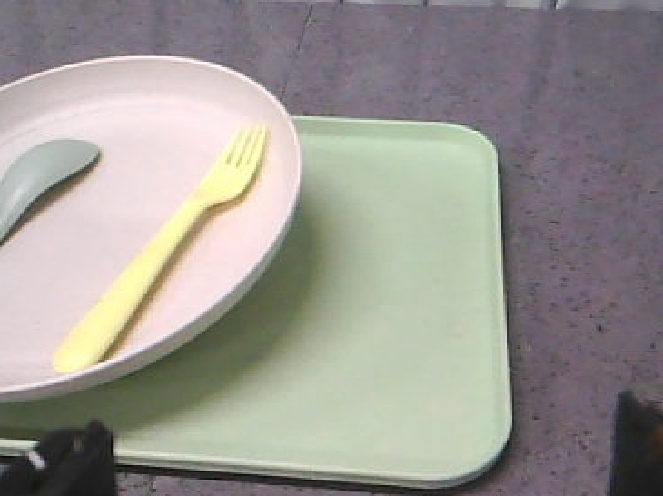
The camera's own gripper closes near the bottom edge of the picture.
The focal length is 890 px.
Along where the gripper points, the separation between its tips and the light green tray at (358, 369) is 25.6 centimeters.
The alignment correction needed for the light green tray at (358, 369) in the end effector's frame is 0.4 centimeters right and 12.3 centimeters down.
